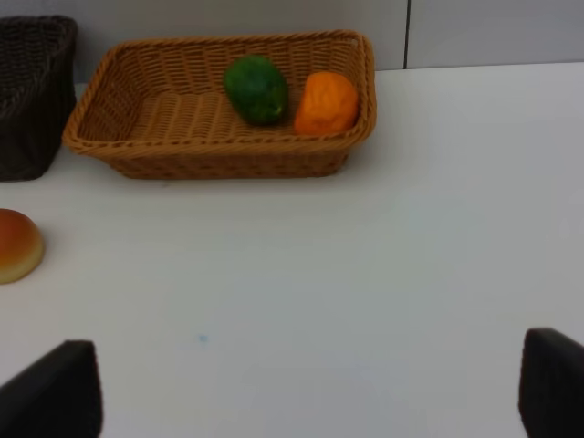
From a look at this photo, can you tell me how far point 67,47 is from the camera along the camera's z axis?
0.586 meters

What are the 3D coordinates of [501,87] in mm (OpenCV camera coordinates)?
(235, -151, 635)

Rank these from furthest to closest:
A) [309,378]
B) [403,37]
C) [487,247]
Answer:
[403,37] > [487,247] > [309,378]

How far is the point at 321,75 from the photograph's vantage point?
0.530 metres

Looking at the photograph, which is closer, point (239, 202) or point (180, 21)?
point (239, 202)

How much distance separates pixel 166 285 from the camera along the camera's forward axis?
0.481 m

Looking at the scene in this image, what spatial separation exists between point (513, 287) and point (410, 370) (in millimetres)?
115

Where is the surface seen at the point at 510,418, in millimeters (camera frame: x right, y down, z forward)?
(147, 135, 382)

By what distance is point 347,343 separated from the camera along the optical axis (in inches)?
16.91

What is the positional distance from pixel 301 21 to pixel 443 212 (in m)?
0.284

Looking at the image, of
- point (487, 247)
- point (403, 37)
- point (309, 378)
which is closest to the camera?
point (309, 378)

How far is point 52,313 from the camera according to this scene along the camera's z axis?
0.471 meters

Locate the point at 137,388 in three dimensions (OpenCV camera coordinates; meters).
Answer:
(-0.117, 0.125, 0.418)

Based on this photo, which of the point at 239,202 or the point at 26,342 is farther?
the point at 239,202

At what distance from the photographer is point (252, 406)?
15.80 inches

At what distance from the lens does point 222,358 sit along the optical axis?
429 millimetres

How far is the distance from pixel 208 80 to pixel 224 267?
0.268m

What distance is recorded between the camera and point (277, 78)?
57.2cm

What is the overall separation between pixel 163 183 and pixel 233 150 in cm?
10.9

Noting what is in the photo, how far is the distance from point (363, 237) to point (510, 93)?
0.269m

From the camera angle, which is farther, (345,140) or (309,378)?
(345,140)

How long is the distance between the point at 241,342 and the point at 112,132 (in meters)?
0.286

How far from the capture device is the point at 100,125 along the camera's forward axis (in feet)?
1.871
